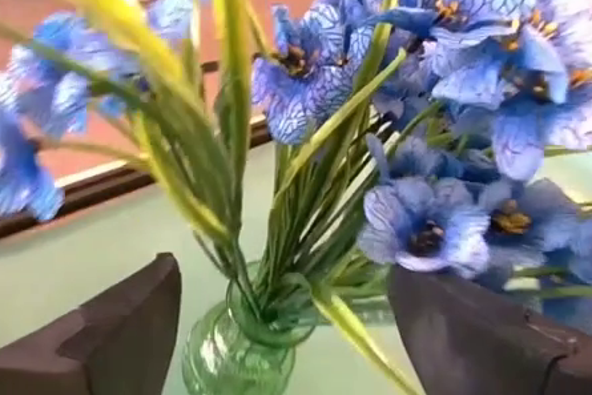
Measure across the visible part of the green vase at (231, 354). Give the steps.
Real span ≈ 7.1 cm
Opposite edges: (191, 333), (286, 384)
Span in pixels = sqrt((286 - 191)^2 + (384 - 333)^2) = 108 px
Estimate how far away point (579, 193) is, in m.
0.55
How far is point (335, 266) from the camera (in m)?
0.16
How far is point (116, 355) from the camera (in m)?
0.07
